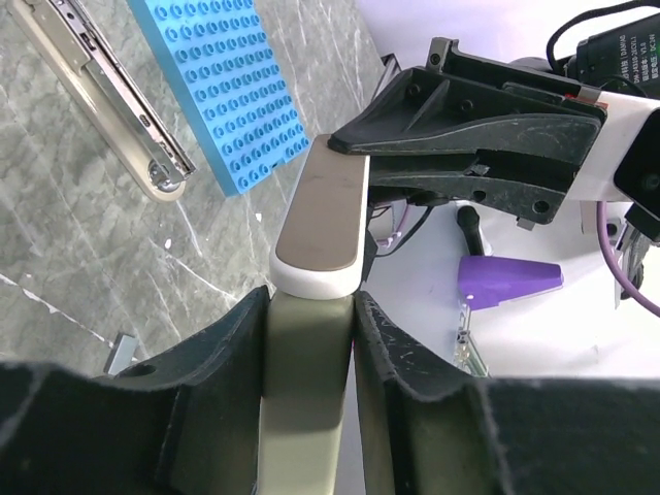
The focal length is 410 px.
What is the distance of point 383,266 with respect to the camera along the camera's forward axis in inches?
24.07

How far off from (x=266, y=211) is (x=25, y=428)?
0.386 meters

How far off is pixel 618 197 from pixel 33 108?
34.5 cm

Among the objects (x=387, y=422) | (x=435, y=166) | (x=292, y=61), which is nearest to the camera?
(x=387, y=422)

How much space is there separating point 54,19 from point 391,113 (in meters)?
0.212

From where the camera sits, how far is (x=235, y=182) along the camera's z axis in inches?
14.07

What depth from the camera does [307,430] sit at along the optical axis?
13.0 centimetres

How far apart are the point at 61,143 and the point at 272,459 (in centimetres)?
24.3

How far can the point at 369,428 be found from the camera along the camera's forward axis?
0.089 metres

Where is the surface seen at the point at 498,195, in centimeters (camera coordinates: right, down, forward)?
(8.9, -2.9, 21.0)

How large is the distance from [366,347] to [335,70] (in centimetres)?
52.6

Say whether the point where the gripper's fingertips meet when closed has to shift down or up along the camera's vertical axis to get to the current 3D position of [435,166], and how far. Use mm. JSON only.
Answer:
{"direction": "up", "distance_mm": 59}

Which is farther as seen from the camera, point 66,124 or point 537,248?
point 537,248

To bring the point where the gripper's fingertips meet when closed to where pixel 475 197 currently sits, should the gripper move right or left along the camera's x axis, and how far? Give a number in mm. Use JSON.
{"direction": "right", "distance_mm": 83}

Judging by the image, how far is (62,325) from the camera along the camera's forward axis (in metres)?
0.251

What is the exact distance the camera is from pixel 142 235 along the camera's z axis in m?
0.301

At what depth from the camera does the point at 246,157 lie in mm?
369

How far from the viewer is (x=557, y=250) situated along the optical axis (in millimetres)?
1054

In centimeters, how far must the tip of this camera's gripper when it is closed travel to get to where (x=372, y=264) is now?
43.2

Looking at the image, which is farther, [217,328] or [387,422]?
[217,328]

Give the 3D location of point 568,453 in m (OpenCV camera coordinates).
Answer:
(0.018, 0.015, 0.030)

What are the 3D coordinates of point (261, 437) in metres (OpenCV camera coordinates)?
(-0.022, 0.061, 0.131)

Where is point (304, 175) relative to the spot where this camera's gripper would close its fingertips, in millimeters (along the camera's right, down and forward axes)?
(-3, -47, 8)

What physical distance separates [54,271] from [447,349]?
2.358 feet

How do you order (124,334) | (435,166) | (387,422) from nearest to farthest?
1. (387,422)
2. (435,166)
3. (124,334)

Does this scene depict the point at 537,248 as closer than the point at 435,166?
No

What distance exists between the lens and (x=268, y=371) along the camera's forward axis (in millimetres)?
123
